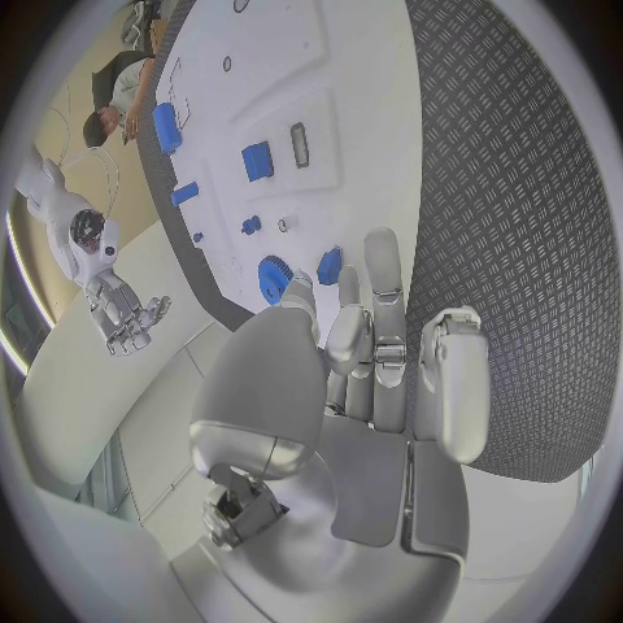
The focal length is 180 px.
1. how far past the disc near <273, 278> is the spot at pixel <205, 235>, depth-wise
0.062 metres
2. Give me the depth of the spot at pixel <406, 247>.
0.098 metres
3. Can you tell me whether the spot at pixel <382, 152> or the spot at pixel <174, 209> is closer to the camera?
the spot at pixel <382, 152>
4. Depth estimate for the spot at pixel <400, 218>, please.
0.090 metres
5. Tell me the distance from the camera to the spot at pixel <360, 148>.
0.080 metres
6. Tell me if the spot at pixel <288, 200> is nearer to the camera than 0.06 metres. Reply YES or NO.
NO
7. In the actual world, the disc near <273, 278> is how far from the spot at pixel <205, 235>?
0.164 metres
